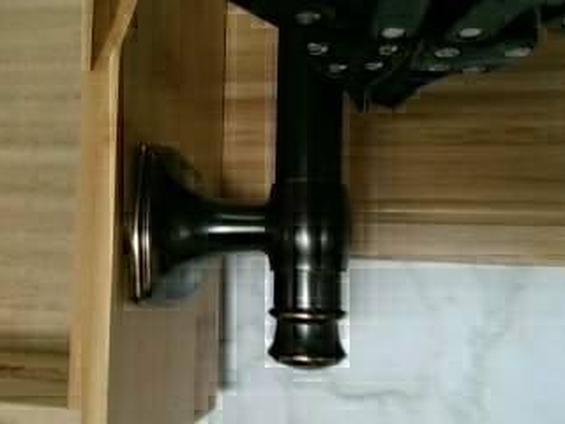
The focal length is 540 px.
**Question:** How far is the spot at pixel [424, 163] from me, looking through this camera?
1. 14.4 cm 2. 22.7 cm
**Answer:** 2.

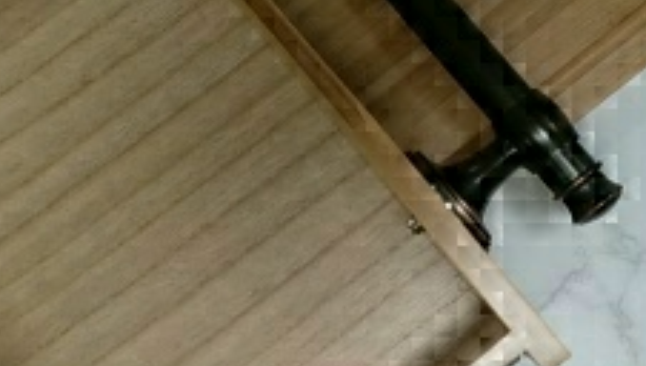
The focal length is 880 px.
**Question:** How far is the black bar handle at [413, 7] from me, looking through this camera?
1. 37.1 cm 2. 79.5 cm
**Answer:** 1.

